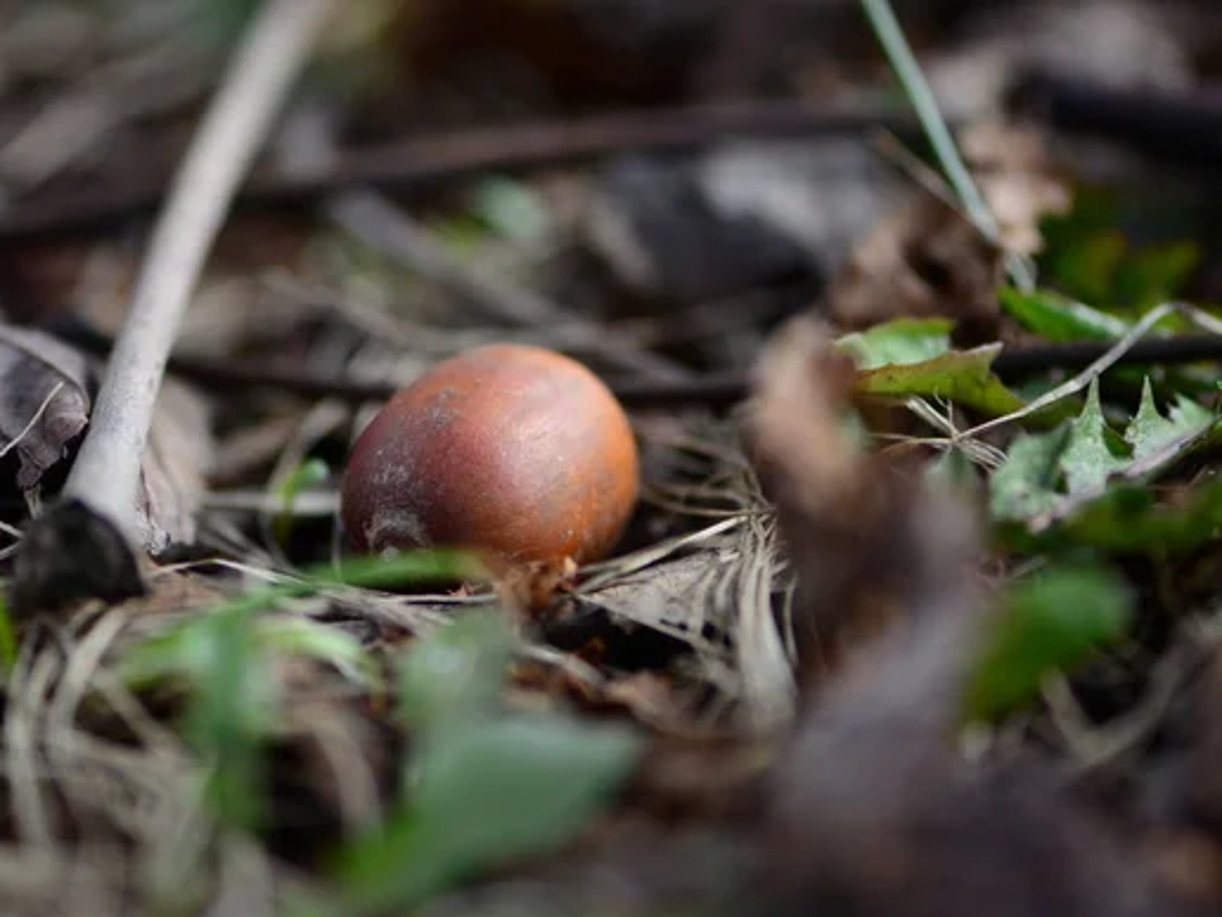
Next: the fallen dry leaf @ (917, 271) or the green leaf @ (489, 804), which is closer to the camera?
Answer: The green leaf, by the look of it.
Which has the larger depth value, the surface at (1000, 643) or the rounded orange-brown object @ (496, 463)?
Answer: The rounded orange-brown object @ (496, 463) is further.
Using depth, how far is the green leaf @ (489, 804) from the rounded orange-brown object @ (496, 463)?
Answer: My estimate is 1.9 inches.
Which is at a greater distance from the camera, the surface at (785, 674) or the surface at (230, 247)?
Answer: That would be the surface at (230, 247).
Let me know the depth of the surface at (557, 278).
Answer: It's about 10.4 inches away.
